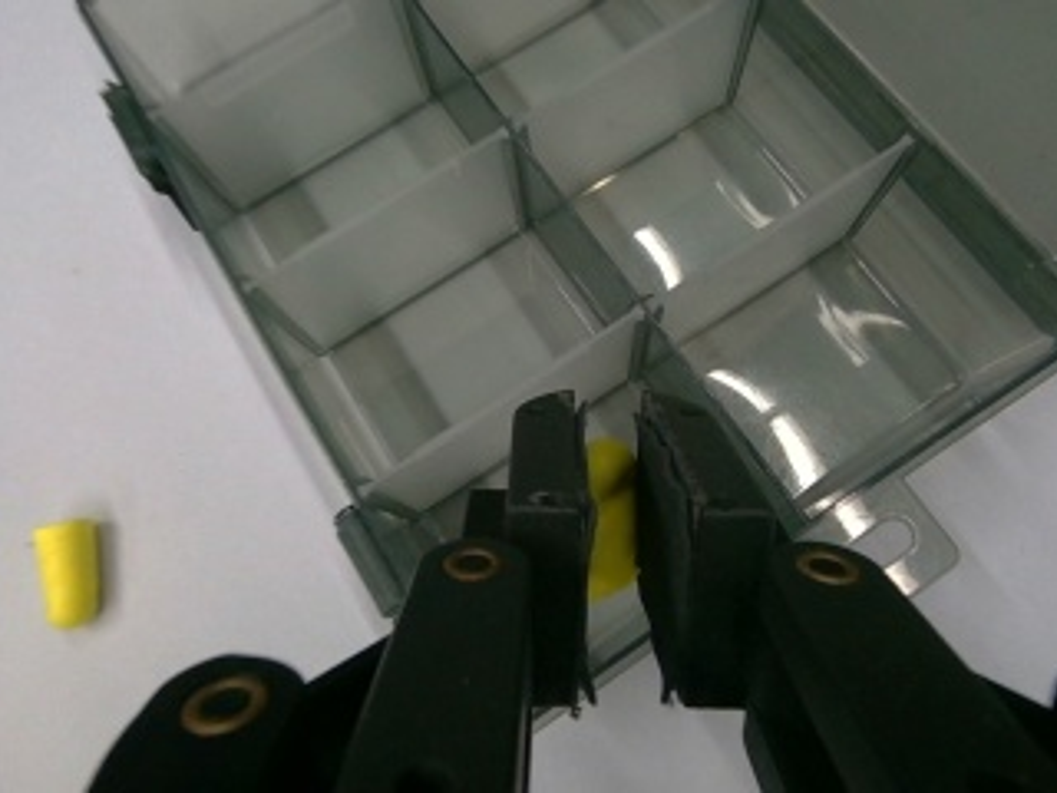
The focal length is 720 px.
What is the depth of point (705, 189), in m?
0.185
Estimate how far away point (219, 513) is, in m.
0.175
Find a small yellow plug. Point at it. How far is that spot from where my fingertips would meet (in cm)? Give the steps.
Where the fingertips would meet: pixel (590, 438), depth: about 11.2 cm
Small yellow plug: pixel (64, 540), depth: about 16.6 cm
Ahead = object depth - fingertip depth = 16.6 - 11.2 = 5.4 cm
Right of the fingertips: about -11.8 cm
Down from the fingertips: about 2.7 cm
Straight-line distance = sqrt(ahead^2 + right^2 + down^2) = sqrt(5.4^2 + (-11.8)^2 + 2.7^2) = 13.3 cm
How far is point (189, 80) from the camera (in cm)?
20.7
